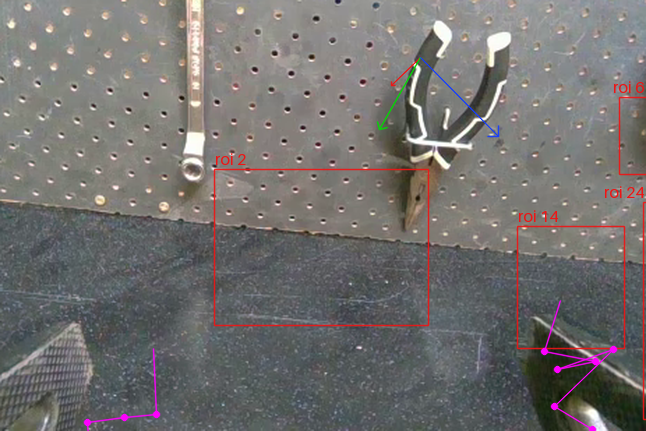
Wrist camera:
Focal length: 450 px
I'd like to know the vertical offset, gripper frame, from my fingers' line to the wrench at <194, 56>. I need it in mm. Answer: 11 up
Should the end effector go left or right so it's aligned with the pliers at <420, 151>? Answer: right
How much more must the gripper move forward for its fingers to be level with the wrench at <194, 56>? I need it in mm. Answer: 244
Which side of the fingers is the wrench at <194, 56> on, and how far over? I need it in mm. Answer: 86 left
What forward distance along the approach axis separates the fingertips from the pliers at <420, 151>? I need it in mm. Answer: 231
